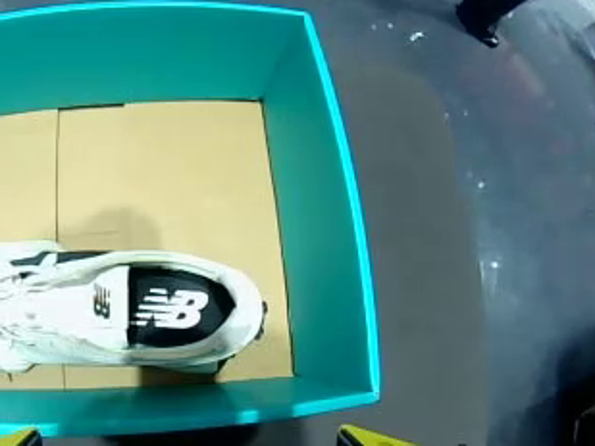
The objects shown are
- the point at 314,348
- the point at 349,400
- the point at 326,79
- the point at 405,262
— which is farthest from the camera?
the point at 405,262

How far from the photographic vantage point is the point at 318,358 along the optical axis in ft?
1.04

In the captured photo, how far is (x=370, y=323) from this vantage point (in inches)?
10.09

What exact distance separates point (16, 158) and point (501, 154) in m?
2.00

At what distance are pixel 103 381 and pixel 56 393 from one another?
44 millimetres

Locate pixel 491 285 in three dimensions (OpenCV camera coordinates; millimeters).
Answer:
(830, 219, 1568)

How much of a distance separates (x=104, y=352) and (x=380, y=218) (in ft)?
1.08

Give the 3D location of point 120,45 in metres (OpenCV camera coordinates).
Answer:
(-0.135, -0.155, 0.296)

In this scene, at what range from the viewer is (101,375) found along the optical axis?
297 mm

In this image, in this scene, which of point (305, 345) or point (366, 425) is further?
point (366, 425)

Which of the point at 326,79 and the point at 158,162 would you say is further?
the point at 158,162

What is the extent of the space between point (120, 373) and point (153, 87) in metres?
0.27

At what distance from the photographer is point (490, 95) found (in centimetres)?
191.6

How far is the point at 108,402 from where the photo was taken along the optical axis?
231mm

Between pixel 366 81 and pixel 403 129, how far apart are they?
0.253 ft

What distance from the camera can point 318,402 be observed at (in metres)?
0.23

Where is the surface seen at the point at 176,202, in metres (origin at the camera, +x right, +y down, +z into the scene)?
(-0.111, -0.020, 0.367)

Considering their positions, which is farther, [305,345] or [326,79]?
[305,345]

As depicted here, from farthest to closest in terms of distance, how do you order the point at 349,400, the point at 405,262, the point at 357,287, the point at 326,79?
1. the point at 405,262
2. the point at 326,79
3. the point at 357,287
4. the point at 349,400

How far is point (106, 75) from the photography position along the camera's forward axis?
1.072ft

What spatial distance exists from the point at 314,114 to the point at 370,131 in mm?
193

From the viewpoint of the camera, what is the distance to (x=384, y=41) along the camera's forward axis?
64.85 inches

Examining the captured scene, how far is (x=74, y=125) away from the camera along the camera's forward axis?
34.8 centimetres
